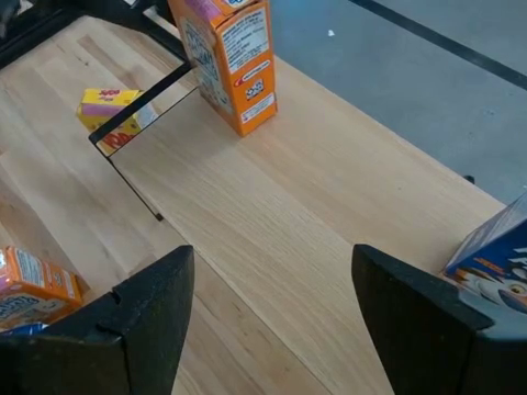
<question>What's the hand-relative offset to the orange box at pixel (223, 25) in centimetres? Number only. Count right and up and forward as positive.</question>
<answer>(-2.4, 7.9, 14.9)</answer>
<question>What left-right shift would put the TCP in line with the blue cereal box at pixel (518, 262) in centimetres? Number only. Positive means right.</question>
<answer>12.8</answer>
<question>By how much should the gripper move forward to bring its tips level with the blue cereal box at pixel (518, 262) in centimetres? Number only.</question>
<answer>6.0</answer>
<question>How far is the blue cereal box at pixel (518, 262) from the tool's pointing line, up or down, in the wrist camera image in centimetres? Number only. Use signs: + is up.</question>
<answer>-3.8</answer>
